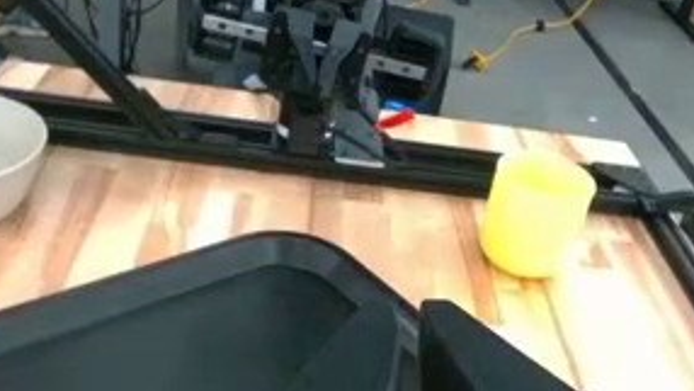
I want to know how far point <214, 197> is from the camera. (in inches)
29.5 in
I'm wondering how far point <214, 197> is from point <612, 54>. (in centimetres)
349.8 cm
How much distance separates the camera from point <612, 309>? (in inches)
27.0 in
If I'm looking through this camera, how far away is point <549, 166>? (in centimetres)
71.5 cm
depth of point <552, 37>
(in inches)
155.8 in
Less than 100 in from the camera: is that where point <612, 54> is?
no
